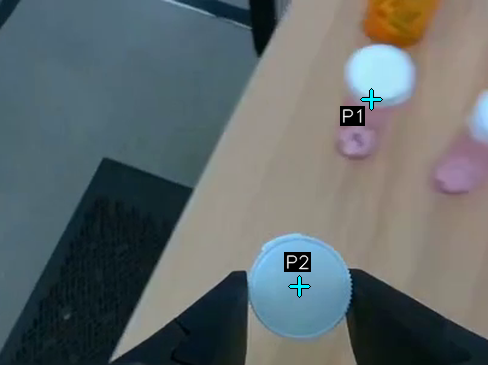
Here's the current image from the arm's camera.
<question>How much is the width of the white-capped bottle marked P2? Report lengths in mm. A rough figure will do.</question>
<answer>25</answer>
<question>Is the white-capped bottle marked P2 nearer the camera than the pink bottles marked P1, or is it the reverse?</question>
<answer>white-capped bottle</answer>
